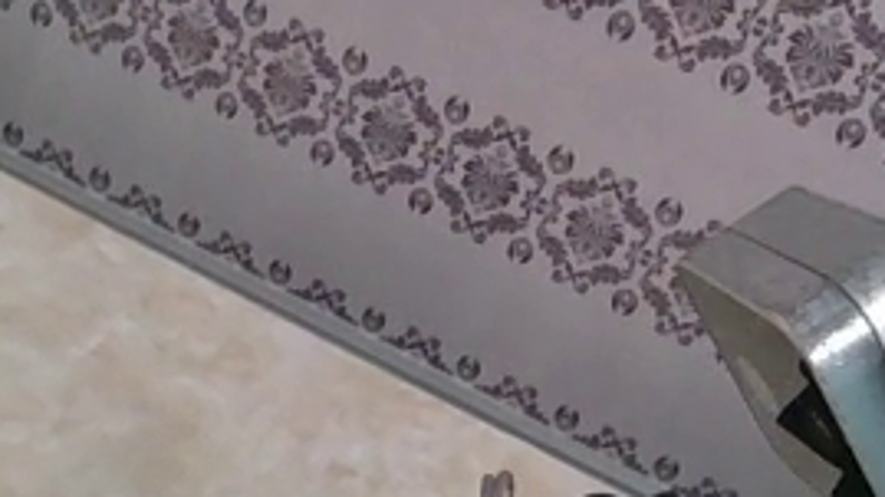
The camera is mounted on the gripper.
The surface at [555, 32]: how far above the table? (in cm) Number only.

15.9

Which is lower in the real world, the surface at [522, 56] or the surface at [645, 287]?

surface at [645, 287]

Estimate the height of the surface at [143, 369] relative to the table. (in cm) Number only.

0.0

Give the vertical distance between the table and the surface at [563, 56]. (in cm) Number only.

14.9

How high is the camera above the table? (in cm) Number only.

35.3

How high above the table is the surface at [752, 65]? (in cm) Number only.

18.6

